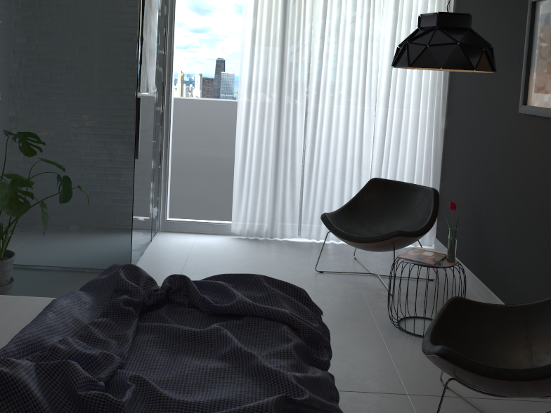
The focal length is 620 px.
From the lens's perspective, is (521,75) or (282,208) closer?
(521,75)

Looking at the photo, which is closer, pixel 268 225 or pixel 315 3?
pixel 315 3

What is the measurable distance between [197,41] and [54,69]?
60.8 inches

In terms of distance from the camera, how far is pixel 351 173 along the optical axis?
5.55m

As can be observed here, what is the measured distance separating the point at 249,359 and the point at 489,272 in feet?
9.15

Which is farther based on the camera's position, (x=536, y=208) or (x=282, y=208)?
(x=282, y=208)

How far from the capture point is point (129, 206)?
444 centimetres

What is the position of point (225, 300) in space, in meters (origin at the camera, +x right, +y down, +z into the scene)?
(-0.20, 0.37, 2.50)

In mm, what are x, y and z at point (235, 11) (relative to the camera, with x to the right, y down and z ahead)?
(-352, -1728, 5358)

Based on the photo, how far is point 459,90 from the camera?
5.12 meters

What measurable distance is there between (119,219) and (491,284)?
8.61 feet

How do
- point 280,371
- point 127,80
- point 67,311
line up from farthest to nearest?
1. point 127,80
2. point 67,311
3. point 280,371

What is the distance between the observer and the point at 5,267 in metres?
3.81

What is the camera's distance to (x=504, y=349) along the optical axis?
9.60 feet

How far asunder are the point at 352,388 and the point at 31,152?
2454mm

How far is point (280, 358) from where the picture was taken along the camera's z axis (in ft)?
7.02

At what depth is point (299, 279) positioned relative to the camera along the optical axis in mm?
4642

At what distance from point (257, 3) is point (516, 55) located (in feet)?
7.32

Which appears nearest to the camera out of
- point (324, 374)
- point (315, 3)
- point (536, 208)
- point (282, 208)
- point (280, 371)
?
point (280, 371)

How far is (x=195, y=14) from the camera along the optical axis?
536 centimetres

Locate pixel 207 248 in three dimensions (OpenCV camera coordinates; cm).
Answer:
(-57, 35, 526)

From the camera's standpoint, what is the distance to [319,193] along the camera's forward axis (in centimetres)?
563

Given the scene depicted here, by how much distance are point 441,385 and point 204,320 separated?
142 centimetres
